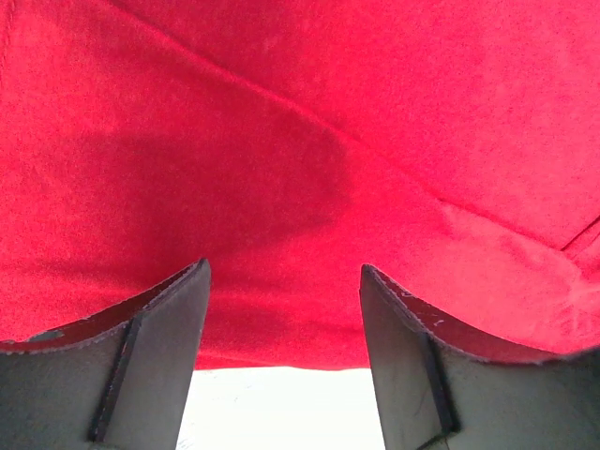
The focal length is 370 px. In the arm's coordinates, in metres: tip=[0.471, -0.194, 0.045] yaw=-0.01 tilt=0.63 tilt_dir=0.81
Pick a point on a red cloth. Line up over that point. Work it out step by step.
Red cloth: pixel (294, 142)
Going straight down, the gripper lands at: (260, 242)
Offset right in the image: about 0.017 m
Offset up in the image: about 0.045 m
Image right, in the arm's axes = (cos(yaw), sin(yaw)) = (cos(-0.01), sin(-0.01)) = (1.000, -0.010)
Image up, in the arm's axes = (-sin(yaw), cos(yaw)) = (0.010, 1.000)
Move = offset right * image right + offset up * image up = 0.017 * (1.000, -0.010) + 0.045 * (0.010, 1.000) = (0.017, 0.045) m
Goal = tip + move = (0.471, -0.194) + (0.017, 0.045) = (0.488, -0.149) m
Length of the move = sqrt(0.017^2 + 0.045^2) = 0.048 m
Lined up before the move (within 0.02 m)? 0.048 >= 0.02, so no
